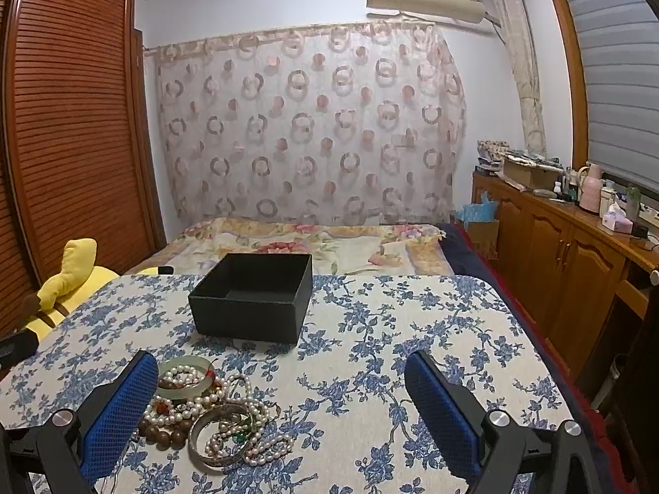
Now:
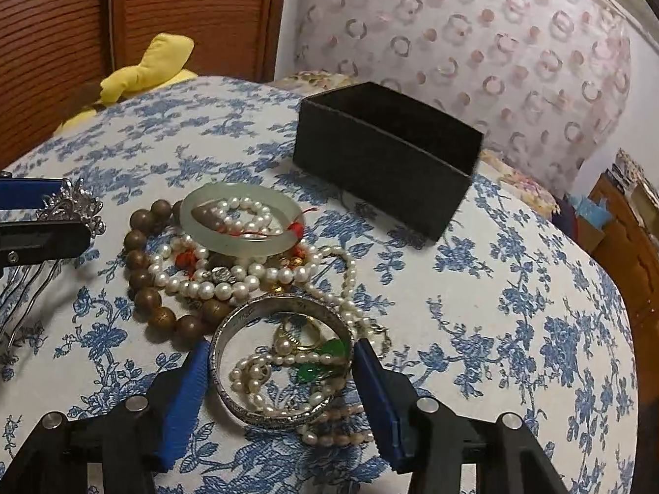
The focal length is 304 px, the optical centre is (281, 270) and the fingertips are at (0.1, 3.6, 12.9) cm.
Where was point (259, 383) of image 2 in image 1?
[219, 448]
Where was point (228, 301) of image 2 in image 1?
[190, 418]
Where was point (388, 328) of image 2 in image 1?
[277, 402]
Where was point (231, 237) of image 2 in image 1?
[179, 389]
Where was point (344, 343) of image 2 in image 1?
[253, 417]
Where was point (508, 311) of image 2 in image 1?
[358, 358]
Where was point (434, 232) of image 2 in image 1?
[292, 340]
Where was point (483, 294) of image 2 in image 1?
[336, 358]
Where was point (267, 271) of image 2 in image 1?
[203, 399]
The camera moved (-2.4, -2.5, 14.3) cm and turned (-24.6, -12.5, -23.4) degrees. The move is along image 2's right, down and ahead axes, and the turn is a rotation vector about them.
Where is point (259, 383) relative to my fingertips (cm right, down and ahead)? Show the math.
In image 1: (219, 448)
Lens distortion: too large to triangulate
Depth ≈ 12.2 cm
Right of the camera ≈ -1.0 cm
Down from the camera ≈ 4.8 cm
From the fingertips = (right, down, depth) - fingertips = (-1.0, 4.8, 12.2) - (0.1, 3.6, 12.9) = (-1.1, 1.2, -0.7) cm
Would closing now pinch that exact spot? yes
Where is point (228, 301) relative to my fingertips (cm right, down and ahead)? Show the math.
In image 1: (190, 418)
Lens distortion: too large to triangulate
Depth ≈ 13.8 cm
Right of the camera = (x - centre x) × depth / focal length = (228 - 281) × 13.8 / 304 = -2.4 cm
Down from the camera = (y - centre y) × depth / focal length = (301 - 270) × 13.8 / 304 = 1.4 cm
From the fingertips = (right, down, depth) - fingertips = (-2.4, 1.4, 13.8) - (0.1, 3.6, 12.9) = (-2.5, -2.2, 0.9) cm
Would closing now pinch that exact spot? no
